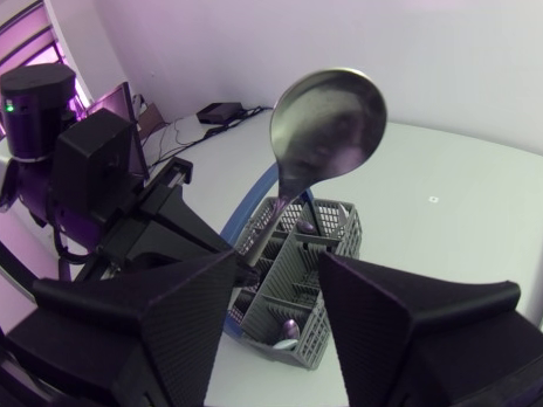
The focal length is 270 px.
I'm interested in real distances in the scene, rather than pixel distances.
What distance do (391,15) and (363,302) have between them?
0.680 m

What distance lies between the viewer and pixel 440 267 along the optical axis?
0.350 meters

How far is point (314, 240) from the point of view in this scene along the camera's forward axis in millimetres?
357

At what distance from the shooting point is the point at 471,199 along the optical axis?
1.343ft

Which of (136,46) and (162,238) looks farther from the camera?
(136,46)

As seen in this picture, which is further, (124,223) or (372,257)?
(372,257)

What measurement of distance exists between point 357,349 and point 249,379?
32.9 centimetres

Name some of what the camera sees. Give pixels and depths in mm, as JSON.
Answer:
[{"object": "basket", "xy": [329, 229], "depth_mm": 409}]

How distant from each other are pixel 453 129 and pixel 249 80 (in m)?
0.806

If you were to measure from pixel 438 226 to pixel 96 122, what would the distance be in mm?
492

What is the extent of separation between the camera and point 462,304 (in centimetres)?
4.5

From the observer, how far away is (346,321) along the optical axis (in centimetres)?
9.4

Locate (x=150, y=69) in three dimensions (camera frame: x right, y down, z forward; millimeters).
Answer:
(-931, -999, 1684)

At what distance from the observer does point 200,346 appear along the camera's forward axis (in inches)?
3.24

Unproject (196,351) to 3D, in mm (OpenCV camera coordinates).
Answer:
(-26, 51, 78)

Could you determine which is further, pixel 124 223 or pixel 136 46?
pixel 136 46

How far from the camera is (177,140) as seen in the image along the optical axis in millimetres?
1185

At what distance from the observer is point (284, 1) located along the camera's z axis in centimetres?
64.4
